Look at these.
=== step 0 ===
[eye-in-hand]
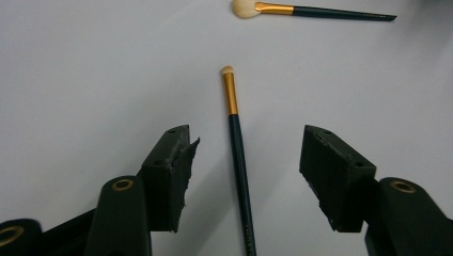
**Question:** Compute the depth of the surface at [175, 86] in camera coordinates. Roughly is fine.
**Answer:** The depth is 17 centimetres.

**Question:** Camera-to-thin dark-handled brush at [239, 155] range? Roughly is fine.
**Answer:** Around 15 centimetres.

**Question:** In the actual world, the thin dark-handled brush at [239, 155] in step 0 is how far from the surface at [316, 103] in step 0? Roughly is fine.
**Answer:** 8 centimetres or so.

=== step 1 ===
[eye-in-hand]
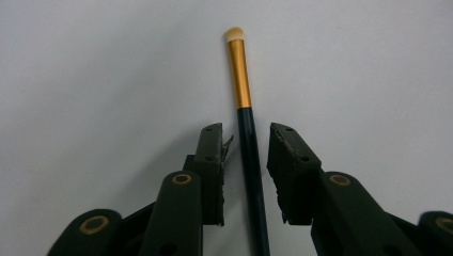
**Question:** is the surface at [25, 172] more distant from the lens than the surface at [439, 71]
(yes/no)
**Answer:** no

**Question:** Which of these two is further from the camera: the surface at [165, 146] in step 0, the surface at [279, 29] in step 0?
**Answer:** The surface at [279, 29] in step 0 lies farther out.

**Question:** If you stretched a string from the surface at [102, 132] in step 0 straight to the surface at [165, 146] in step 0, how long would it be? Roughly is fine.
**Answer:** Roughly 9 centimetres in a straight line.

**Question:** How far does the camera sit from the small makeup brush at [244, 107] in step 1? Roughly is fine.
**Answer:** I'd estimate 11 centimetres.

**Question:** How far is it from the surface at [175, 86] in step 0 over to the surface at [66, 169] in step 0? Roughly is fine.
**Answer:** Close to 9 centimetres.

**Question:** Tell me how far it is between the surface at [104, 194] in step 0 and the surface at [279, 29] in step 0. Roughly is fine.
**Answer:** 20 centimetres or so.

